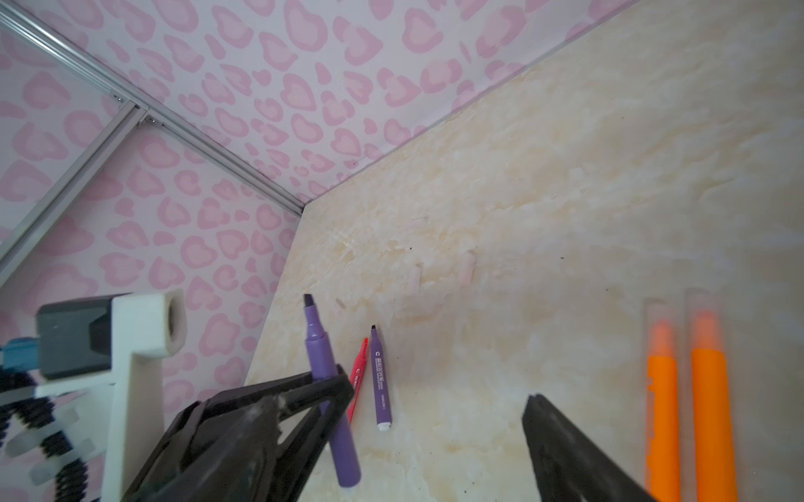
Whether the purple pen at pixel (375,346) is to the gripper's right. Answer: Nope.
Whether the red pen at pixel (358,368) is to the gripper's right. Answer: Nope.
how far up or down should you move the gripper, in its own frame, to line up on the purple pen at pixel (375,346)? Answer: For the arm to point straight at the purple pen at pixel (375,346), its up/down shift in gripper coordinates is 18.5 cm down.
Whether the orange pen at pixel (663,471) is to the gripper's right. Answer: Yep.
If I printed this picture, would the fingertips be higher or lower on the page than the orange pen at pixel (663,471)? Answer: The fingertips are higher in the picture.
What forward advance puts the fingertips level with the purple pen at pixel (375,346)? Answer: Depth-wise, along the approach, the purple pen at pixel (375,346) lies in front of the fingers by 22.0 cm.
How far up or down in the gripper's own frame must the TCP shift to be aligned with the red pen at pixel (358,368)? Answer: The TCP, moving up or down in the end effector's frame to center on the red pen at pixel (358,368), needs to go 21.2 cm down.
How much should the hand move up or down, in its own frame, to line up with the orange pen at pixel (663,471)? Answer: The gripper's vertical error to the orange pen at pixel (663,471), expressed in its own frame, is 10.2 cm down.
